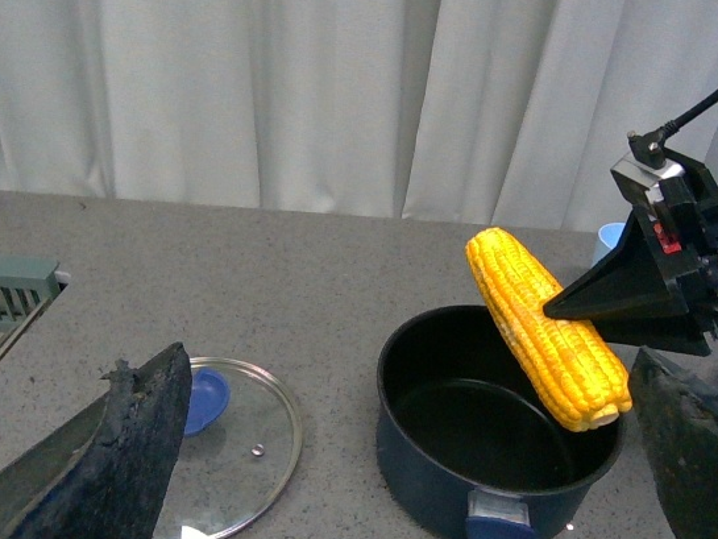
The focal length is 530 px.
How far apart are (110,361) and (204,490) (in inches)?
6.80

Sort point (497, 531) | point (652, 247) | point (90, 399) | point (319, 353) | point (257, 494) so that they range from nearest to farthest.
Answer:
point (652, 247), point (497, 531), point (257, 494), point (90, 399), point (319, 353)

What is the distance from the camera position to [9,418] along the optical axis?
41.9 cm

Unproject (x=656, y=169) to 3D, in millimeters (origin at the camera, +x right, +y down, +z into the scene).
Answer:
(145, -49, 254)

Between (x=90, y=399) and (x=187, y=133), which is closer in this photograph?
(x=90, y=399)

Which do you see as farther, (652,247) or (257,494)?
(257,494)

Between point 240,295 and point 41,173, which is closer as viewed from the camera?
point 240,295

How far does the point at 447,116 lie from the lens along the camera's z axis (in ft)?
2.086

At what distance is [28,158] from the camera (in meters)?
0.705

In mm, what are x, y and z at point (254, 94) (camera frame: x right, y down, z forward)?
(-130, -218, 653)

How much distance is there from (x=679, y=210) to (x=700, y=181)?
2.4cm

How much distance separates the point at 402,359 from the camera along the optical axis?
419 millimetres

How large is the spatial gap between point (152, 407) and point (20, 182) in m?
0.792

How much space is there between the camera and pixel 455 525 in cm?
33.4

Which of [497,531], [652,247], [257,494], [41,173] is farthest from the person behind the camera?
[41,173]

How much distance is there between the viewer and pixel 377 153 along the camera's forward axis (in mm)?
674

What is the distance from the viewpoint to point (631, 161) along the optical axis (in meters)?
0.267

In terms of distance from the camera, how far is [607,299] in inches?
10.82

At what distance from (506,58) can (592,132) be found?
0.496ft

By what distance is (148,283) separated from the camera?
22.67 inches

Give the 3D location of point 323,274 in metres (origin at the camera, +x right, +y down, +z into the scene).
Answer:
(-0.041, 0.006, 0.612)

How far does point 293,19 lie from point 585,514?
56.4 centimetres

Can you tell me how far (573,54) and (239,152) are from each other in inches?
16.54
